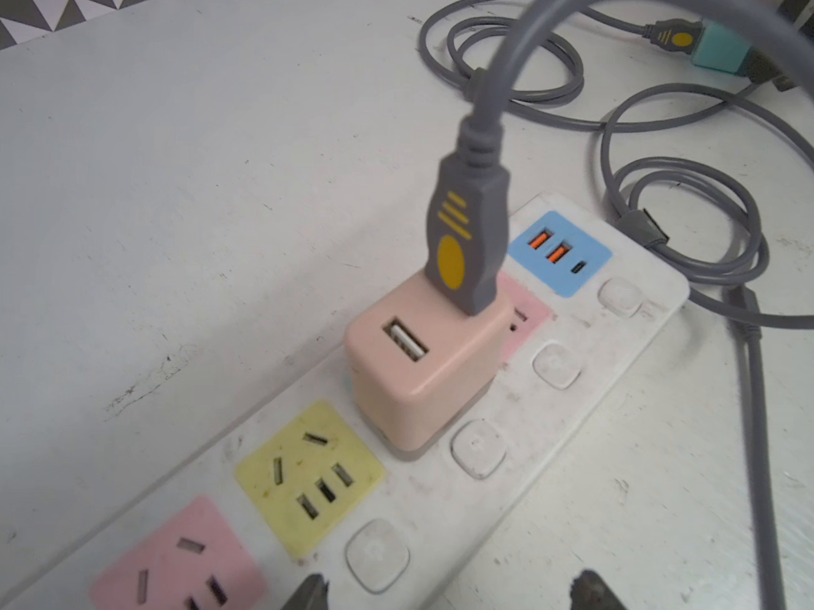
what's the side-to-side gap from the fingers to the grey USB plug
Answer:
0.8 centimeters right.
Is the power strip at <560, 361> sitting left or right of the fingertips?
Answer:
Right.
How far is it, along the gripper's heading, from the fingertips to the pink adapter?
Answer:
2.4 centimeters.
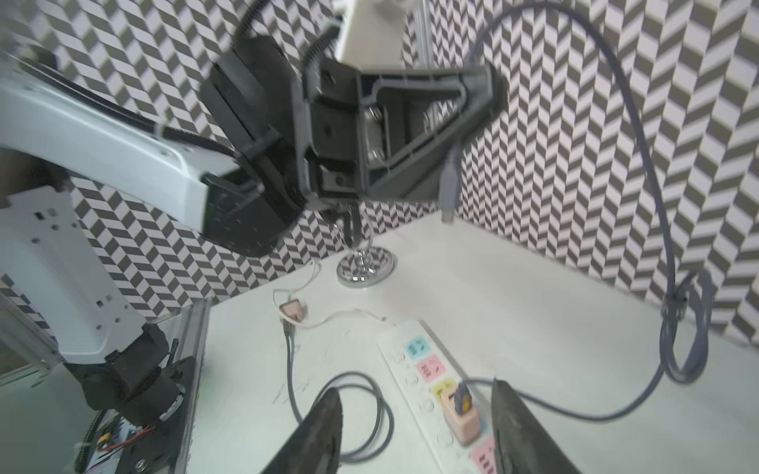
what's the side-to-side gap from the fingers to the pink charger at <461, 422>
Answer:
6.8 centimeters right.
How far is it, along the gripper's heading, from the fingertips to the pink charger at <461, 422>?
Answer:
12.1 centimeters.
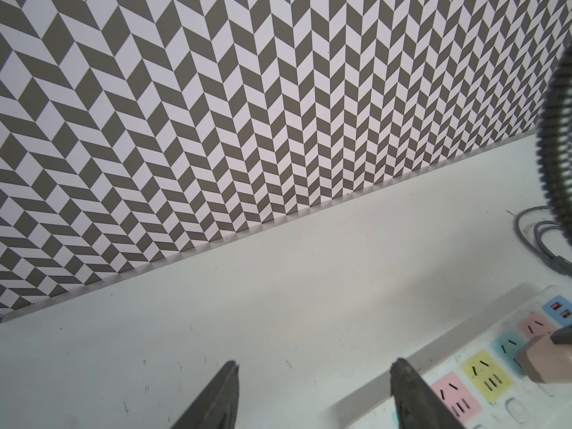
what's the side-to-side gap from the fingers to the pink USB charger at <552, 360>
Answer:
20.7 centimeters right.
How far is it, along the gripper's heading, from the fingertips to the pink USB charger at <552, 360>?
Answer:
7.0 centimeters.
